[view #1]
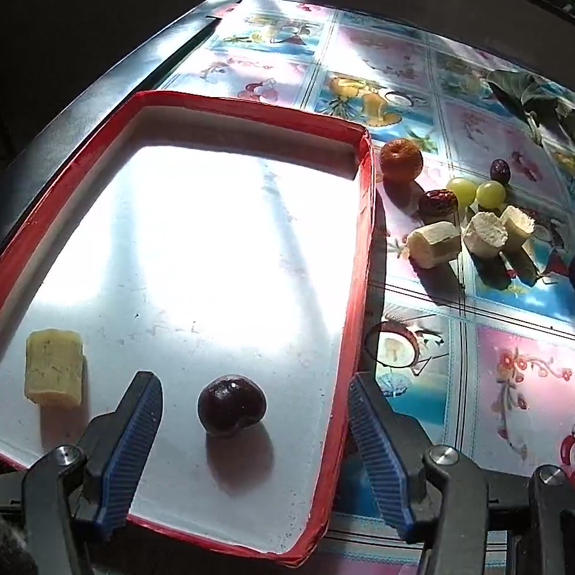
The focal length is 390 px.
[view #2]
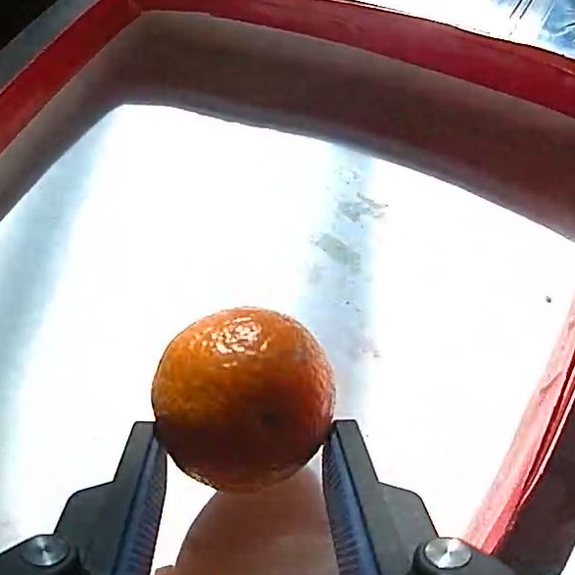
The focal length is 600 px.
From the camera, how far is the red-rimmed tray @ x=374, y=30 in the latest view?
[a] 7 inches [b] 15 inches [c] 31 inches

a

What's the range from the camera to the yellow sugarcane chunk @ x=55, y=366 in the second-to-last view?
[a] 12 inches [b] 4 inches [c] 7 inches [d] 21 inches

c

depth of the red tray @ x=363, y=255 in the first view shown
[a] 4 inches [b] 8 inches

b

